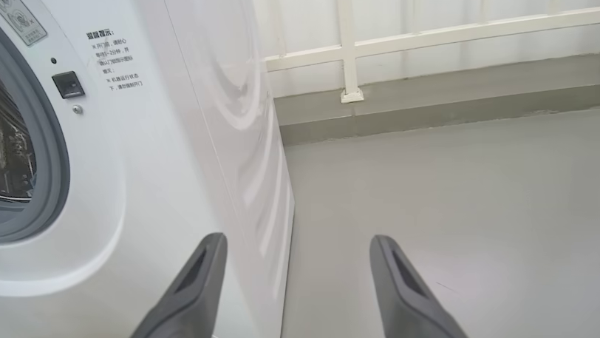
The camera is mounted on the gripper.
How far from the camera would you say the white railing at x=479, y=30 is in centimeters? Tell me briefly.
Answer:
105.7 centimeters.
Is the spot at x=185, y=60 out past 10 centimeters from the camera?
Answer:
Yes.
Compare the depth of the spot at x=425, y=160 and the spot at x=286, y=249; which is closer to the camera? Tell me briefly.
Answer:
The spot at x=286, y=249, it seems.
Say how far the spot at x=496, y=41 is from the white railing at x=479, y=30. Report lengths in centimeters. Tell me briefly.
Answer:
Somewhere around 13.6 centimeters.
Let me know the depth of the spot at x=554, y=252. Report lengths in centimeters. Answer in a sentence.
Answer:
I'd say 62.9 centimeters.
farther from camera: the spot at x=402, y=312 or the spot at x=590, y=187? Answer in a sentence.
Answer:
That would be the spot at x=590, y=187.
